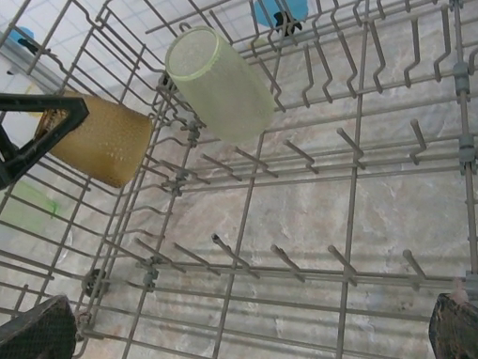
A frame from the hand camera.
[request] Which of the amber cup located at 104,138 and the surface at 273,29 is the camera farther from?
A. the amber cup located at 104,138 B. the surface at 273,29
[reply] B
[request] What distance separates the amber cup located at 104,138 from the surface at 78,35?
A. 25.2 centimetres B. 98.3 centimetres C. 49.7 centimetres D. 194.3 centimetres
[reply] C
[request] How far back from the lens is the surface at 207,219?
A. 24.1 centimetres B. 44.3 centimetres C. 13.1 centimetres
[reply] B
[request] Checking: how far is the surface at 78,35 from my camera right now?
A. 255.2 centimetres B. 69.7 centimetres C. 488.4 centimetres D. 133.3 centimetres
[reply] B
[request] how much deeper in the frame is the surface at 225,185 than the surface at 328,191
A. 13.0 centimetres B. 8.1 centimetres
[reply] B
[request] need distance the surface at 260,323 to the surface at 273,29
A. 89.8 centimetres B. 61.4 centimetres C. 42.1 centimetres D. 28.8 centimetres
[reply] C
